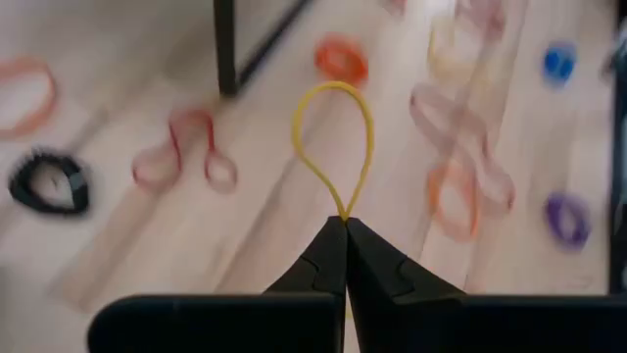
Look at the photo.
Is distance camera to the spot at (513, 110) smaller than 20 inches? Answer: yes
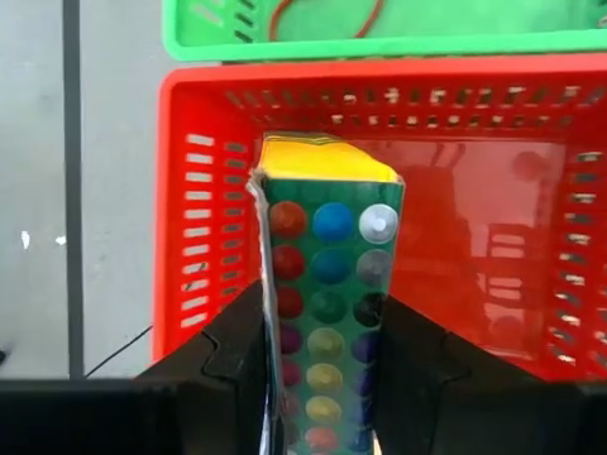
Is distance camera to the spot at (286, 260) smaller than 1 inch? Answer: no
